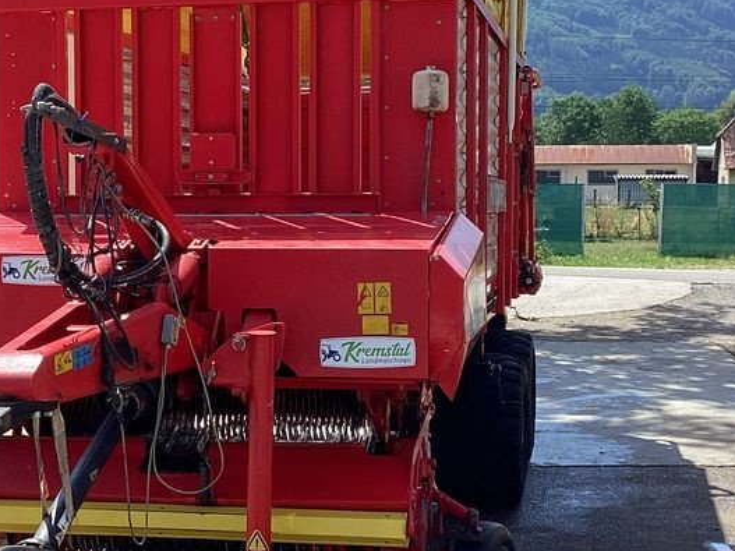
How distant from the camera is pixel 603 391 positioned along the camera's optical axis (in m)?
12.4

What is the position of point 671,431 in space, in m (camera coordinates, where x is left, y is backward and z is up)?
(-2.27, -10.31, -1.17)

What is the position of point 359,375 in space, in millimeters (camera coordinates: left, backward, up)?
(32, -4678, -348)

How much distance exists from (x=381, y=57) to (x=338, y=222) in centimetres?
83

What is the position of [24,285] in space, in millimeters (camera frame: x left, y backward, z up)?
(1268, -4877, -36)

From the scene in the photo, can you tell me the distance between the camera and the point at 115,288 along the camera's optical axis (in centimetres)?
435

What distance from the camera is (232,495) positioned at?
4903 mm

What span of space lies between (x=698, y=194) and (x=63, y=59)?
3317 cm

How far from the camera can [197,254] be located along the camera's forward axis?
4.77 meters

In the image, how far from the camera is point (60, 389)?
4.02m

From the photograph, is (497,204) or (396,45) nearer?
(396,45)

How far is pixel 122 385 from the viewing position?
453 cm

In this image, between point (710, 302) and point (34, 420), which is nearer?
point (34, 420)

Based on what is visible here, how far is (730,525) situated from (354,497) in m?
3.36

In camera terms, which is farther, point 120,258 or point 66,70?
point 66,70

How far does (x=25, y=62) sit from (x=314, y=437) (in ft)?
7.01

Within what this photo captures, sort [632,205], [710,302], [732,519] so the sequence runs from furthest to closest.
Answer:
[632,205]
[710,302]
[732,519]

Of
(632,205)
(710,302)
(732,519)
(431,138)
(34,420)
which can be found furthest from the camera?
(632,205)

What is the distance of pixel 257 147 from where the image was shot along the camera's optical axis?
19.3 feet

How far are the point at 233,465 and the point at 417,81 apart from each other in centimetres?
176

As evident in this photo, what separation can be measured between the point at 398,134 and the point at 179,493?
6.01 feet

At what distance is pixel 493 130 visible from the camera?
7.50m

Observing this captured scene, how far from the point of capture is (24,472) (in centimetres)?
511
